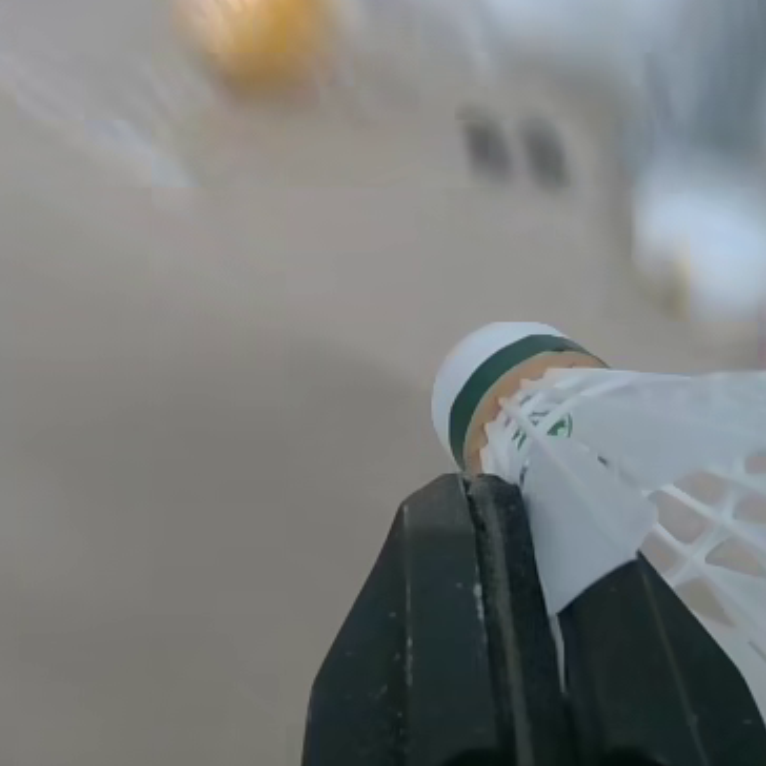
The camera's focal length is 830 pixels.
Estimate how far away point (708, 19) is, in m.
0.349
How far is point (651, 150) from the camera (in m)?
0.382
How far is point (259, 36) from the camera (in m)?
0.333
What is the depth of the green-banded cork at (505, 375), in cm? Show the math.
Actual size ≈ 2.3 cm
Edges: (437, 433), (558, 332)
Size in pixels = sqrt((558 - 437)^2 + (433 - 332)^2) = 158 px
Depth = focal length * actual size / size in pixels = 830 * 2.3 / 158 = 12.1 cm
